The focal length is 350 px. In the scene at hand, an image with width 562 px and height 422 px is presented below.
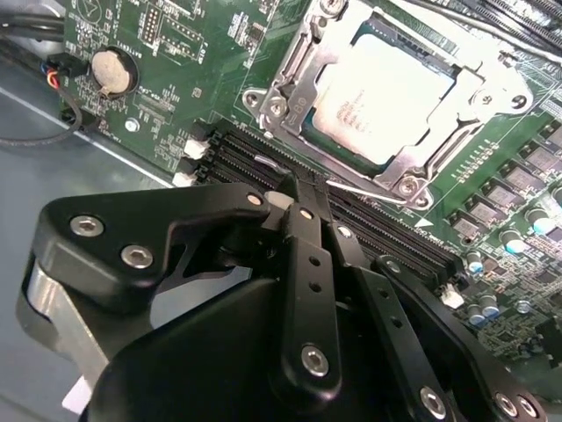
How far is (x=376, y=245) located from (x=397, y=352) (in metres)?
0.116

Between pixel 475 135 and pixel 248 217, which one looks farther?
pixel 475 135

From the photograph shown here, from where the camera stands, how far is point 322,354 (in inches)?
2.54

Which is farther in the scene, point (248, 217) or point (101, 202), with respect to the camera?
point (248, 217)

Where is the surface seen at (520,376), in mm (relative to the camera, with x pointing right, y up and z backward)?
(138, -96, -197)

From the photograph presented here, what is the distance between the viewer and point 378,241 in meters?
0.183

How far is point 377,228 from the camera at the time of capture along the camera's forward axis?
179 mm

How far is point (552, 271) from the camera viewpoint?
0.170 meters

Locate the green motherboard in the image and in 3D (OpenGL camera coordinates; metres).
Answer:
[176, 53], at (-0.047, 0.071, -0.158)

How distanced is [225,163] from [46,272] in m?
0.118

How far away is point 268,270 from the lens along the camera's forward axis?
10.0cm

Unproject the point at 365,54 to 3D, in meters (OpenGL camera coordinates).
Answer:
(0.033, 0.059, -0.133)

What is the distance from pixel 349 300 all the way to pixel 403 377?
0.104 feet

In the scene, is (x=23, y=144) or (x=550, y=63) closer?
(x=550, y=63)

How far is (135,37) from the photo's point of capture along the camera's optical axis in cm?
15.9

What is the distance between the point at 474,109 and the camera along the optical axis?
13.6 centimetres

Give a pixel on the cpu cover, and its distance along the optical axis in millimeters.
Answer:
(421,149), 148 millimeters

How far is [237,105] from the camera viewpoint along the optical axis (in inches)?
6.46
